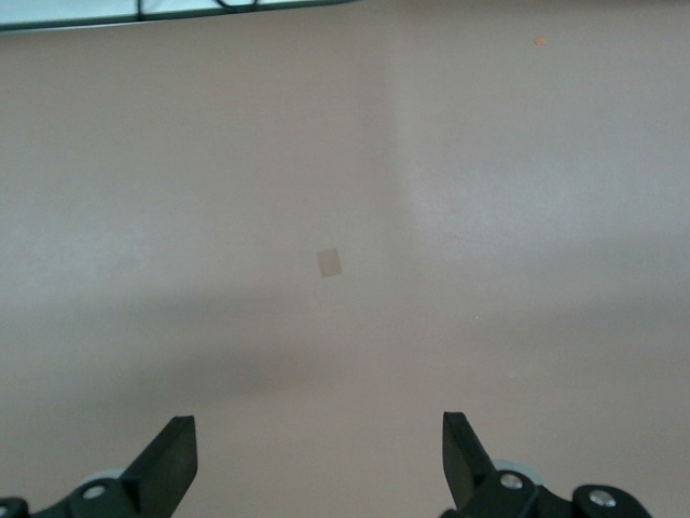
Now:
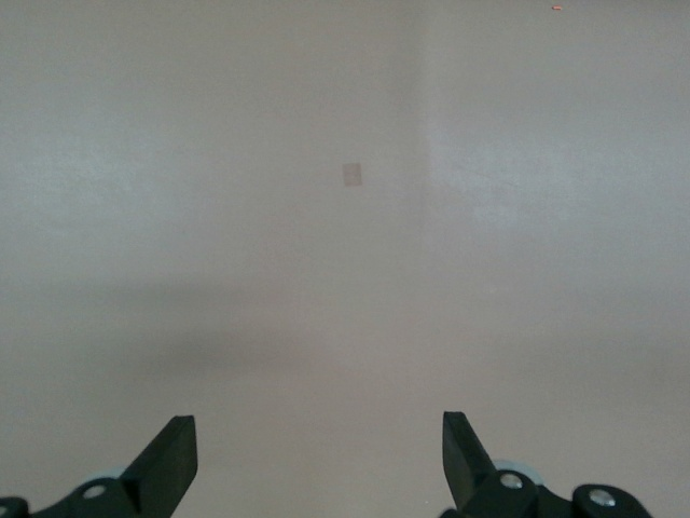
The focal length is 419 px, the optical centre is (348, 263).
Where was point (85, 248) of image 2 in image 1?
[26, 391]
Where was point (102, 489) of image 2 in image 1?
on the gripper
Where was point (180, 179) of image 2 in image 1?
[129, 296]
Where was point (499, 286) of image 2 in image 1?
[520, 369]
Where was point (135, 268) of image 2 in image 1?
[88, 406]
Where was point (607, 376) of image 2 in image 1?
[665, 457]
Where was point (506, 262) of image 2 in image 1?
[523, 340]
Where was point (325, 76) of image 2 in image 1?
[281, 154]
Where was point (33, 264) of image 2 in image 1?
out of view
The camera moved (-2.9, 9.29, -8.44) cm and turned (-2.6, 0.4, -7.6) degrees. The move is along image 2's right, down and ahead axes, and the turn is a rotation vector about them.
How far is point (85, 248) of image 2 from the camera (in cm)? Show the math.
Match in image 1: (26, 391)
Lens distortion: small
Without the rotation = (26, 391) rotated by (2.6, -0.4, 7.6) degrees = (12, 328)
Disparity in y = 328 - 248 = 80 px
Pixels from centre = 328 - 263 = 65 px
Depth = (focal length × move down - pixels from centre × move ahead) / disparity = (419 × 9.29 - 65 × (-8.44)) / 80 = (3892.51 - (-548.6)) / 80 = 4441.11 / 80 = 55.5 cm
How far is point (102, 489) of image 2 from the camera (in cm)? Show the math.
Match in image 1: it moves with the camera, so can't triangulate
Depth by eye ≈ 10.4 cm
